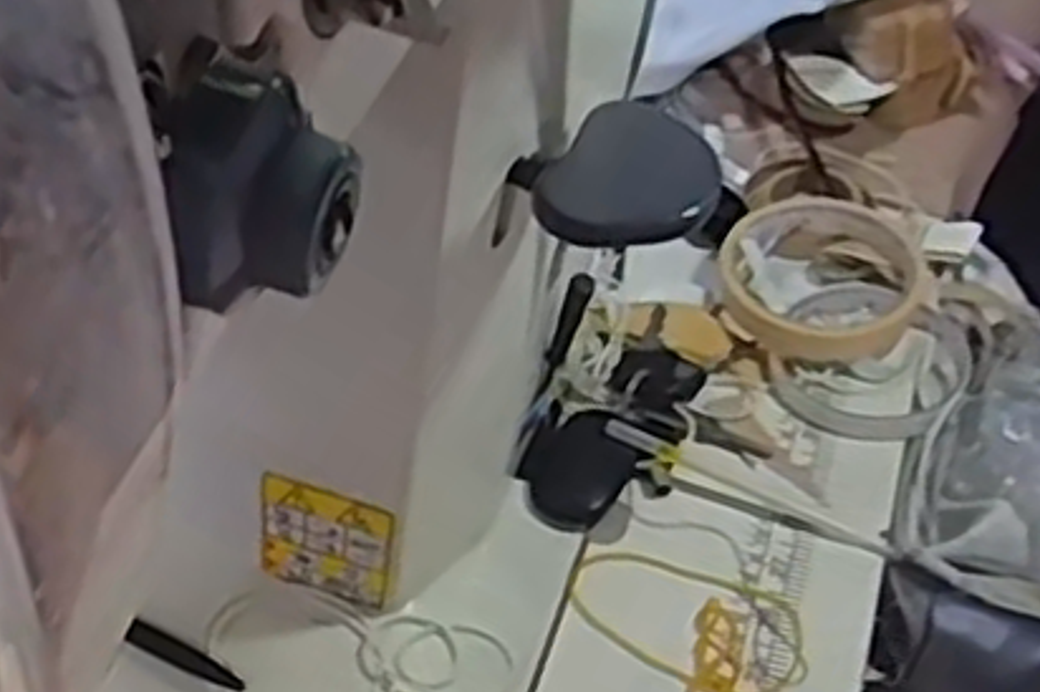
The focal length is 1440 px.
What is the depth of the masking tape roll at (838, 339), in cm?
64.3
